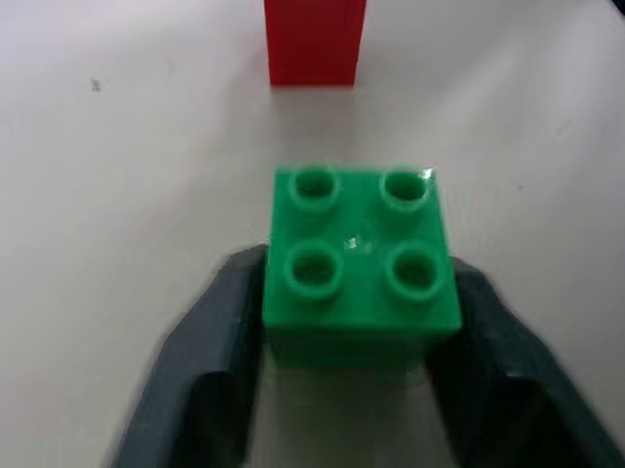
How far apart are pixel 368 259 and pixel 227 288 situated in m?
0.027

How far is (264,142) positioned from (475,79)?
77 millimetres

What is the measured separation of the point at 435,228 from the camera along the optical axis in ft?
0.245

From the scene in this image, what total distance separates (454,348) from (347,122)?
0.267 feet

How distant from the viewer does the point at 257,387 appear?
0.077 metres

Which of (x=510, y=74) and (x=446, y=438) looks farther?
(x=510, y=74)

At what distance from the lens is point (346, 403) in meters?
0.076

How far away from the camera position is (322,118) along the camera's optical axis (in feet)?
0.417

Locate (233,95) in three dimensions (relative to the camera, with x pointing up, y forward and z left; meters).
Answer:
(0.050, 0.135, 0.028)

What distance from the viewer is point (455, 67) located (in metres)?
0.136

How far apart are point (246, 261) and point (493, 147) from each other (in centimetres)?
8.5

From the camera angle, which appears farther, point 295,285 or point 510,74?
point 510,74

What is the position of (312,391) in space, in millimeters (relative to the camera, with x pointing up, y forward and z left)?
(-32, 78, 0)

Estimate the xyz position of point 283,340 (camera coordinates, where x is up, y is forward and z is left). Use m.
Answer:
(-0.020, 0.073, 0.005)

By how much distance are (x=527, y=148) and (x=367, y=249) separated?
7.7cm

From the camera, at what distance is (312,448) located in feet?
0.237

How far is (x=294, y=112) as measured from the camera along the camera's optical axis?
0.129 metres

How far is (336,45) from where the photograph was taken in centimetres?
12.4

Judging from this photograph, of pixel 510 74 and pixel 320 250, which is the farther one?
pixel 510 74

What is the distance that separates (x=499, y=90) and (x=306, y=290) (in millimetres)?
108

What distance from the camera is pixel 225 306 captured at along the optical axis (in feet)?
0.220
